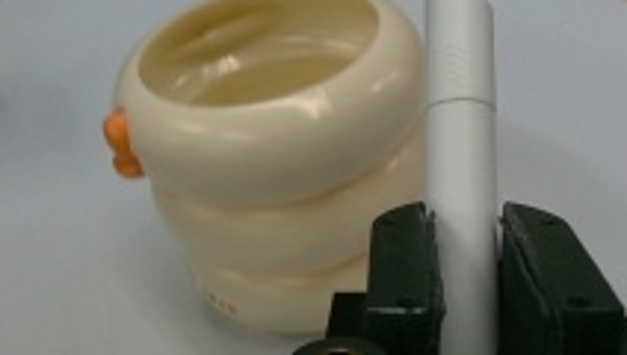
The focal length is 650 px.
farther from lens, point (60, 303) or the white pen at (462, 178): Point (60, 303).
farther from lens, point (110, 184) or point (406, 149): Point (110, 184).
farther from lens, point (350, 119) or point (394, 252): Point (350, 119).
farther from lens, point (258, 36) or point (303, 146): Point (258, 36).
